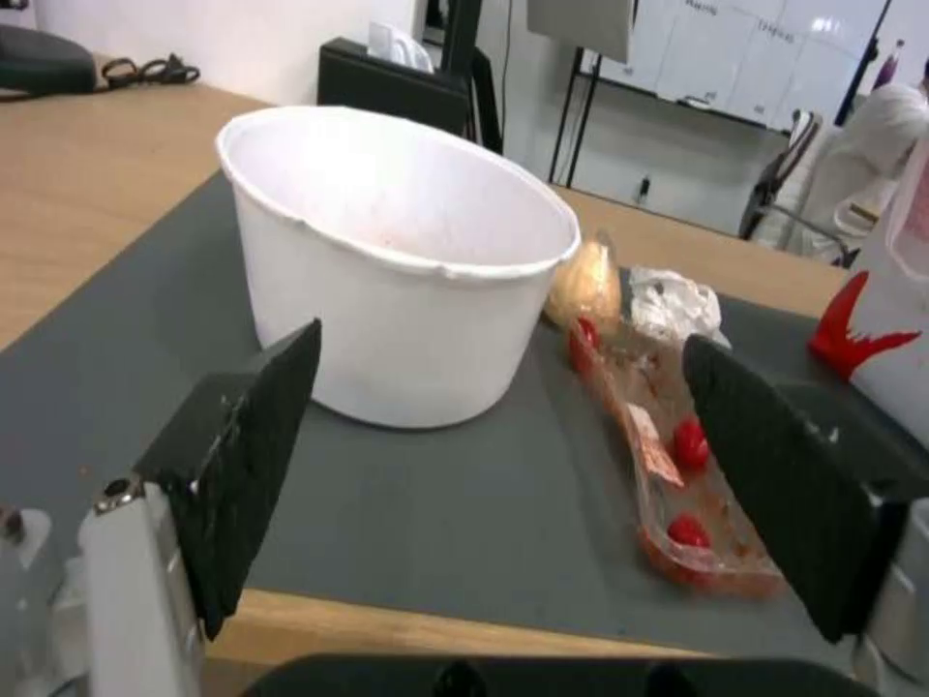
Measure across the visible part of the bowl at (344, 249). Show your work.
True size ≈ 17.6 cm
Edges: (233, 196), (530, 338)
Size in pixels = √((530 - 233)² + (338 - 196)²) = 329 px
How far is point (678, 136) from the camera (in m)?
2.988
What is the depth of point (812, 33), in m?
2.722
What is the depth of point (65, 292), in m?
0.295
